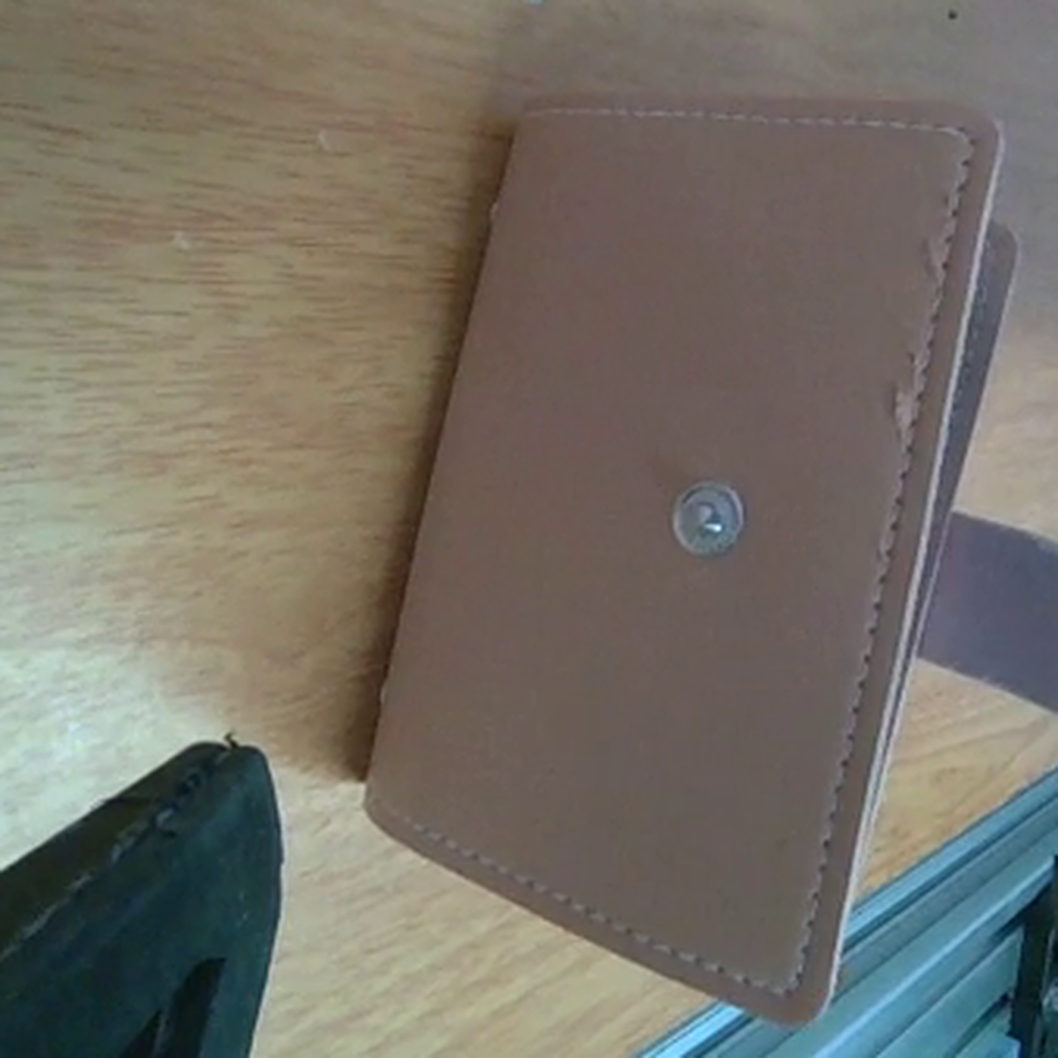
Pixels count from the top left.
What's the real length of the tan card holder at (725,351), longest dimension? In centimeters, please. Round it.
11 centimeters
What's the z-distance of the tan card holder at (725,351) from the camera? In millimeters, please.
154 millimeters
